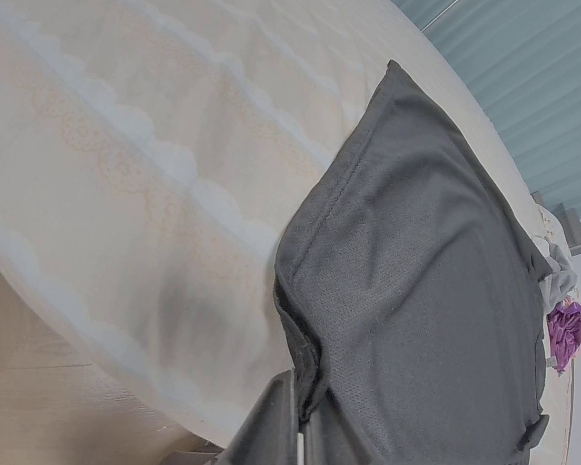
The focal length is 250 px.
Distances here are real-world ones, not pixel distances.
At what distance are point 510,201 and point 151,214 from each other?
748 mm

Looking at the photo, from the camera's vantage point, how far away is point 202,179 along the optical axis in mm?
111

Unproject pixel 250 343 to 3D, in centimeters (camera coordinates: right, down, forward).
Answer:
(-1.8, 4.7, 9.9)

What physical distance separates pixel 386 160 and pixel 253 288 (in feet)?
0.49

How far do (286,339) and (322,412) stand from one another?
1.76 inches

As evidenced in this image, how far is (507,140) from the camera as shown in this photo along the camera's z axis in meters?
1.21

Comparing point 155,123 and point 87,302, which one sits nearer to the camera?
point 87,302

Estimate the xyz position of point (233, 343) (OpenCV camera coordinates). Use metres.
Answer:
(-0.024, 0.046, 0.096)

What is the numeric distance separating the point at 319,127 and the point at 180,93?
94 mm

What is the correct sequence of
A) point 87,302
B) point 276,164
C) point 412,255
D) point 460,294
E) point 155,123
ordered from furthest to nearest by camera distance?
point 460,294 > point 412,255 > point 276,164 > point 155,123 > point 87,302

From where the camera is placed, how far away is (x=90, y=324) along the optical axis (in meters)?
0.08

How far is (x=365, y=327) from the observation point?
0.413 feet

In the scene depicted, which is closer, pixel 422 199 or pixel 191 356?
pixel 191 356

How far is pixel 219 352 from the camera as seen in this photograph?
9.3 centimetres

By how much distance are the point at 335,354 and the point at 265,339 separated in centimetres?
3.8

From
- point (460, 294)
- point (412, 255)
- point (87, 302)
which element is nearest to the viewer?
point (87, 302)

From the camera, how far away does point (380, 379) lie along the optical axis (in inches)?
4.70

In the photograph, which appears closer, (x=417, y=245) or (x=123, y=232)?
(x=123, y=232)

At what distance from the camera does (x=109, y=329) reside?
0.08 meters

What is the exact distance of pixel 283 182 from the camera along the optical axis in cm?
13.6

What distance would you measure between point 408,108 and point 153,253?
305 mm

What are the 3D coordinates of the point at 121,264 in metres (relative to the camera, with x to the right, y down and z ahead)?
(-0.066, 0.012, 0.085)

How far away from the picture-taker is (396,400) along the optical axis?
119 millimetres
